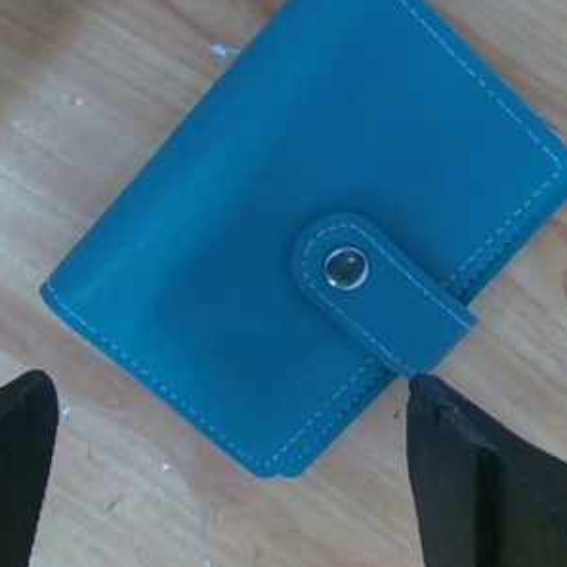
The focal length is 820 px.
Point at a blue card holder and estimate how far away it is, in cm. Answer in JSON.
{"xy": [273, 277], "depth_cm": 18.4}
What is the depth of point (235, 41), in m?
0.190
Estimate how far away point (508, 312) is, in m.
0.206
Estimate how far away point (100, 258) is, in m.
0.185
